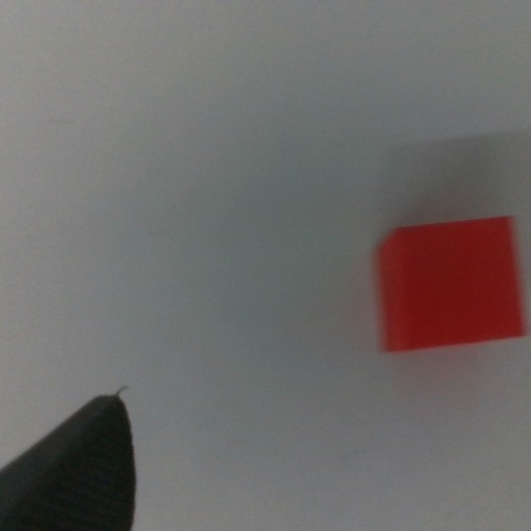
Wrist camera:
Question: Report the distance the red cube lies ahead of the fingertips along the gripper's heading.
Options: 0.267 m | 1.010 m | 0.520 m | 0.137 m
Answer: 0.137 m

Question: am i left of the red cube
Options: No | Yes
Answer: Yes

